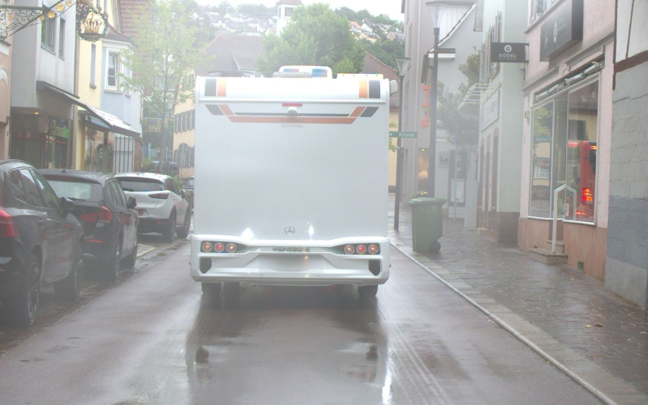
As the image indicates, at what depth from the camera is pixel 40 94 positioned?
3672 cm

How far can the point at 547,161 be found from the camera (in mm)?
26444

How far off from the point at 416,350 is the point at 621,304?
4.91 m

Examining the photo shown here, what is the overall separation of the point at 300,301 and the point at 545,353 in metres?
3.89

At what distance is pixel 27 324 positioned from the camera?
1251 cm

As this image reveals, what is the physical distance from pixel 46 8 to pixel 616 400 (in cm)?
2693

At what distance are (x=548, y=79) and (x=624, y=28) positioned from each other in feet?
24.5

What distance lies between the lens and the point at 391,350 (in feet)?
47.9

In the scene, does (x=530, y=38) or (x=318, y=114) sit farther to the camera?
(x=530, y=38)

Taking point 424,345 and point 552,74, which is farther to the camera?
point 552,74

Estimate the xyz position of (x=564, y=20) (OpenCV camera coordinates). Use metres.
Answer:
(4.23, -3.18, 23.34)

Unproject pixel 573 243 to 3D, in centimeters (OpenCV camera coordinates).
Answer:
(411, 67, 2187)

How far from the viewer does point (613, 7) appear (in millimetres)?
19594

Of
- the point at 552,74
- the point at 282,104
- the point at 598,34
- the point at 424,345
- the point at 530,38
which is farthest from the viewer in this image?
the point at 530,38

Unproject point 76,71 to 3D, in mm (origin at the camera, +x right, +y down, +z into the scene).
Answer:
(-7728, -4066, 41241)

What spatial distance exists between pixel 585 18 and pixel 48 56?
19.8 m

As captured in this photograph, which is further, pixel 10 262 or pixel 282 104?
pixel 282 104

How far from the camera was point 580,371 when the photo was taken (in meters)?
10.1

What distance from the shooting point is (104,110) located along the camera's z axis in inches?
1732

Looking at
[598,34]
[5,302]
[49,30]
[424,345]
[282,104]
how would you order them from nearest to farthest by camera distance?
[424,345] < [5,302] < [282,104] < [598,34] < [49,30]

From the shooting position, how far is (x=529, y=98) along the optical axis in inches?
1229

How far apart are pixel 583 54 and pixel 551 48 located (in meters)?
4.14

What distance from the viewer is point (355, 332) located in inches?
573
